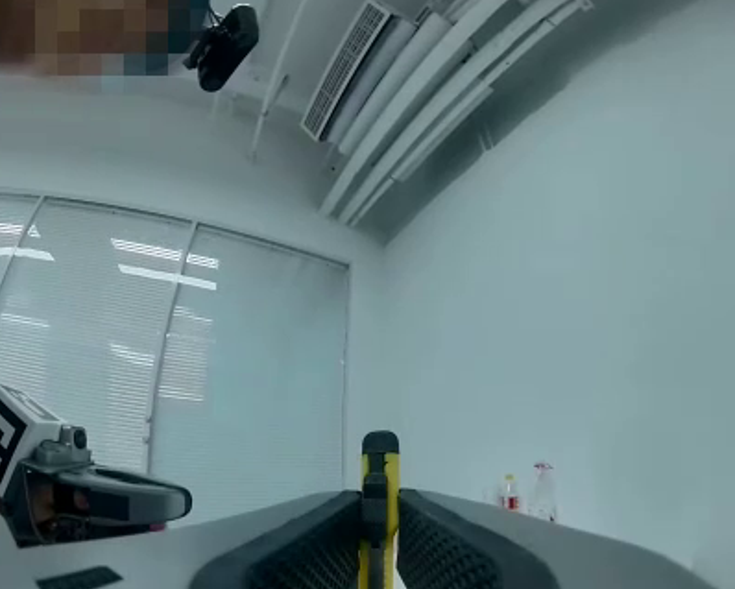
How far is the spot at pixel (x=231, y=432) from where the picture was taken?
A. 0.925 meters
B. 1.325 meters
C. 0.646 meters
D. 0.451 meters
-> B
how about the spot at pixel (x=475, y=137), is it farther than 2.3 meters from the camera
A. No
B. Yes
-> A
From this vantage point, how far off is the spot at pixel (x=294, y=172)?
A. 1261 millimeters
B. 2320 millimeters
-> B
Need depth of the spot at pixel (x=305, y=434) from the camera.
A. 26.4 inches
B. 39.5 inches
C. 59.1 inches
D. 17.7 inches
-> C
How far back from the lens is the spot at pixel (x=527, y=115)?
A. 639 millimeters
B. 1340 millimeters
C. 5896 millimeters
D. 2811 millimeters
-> B
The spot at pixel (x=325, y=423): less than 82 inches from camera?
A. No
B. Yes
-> B
